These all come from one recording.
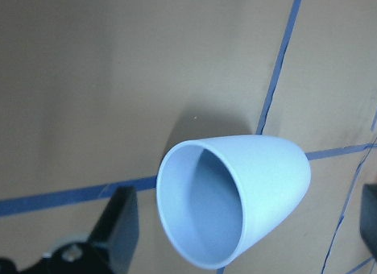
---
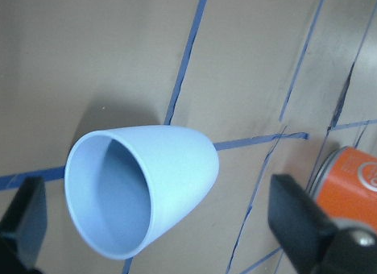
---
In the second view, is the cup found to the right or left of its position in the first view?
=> left
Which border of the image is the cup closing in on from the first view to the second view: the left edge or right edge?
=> left edge
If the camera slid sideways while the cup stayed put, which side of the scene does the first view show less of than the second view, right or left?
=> right
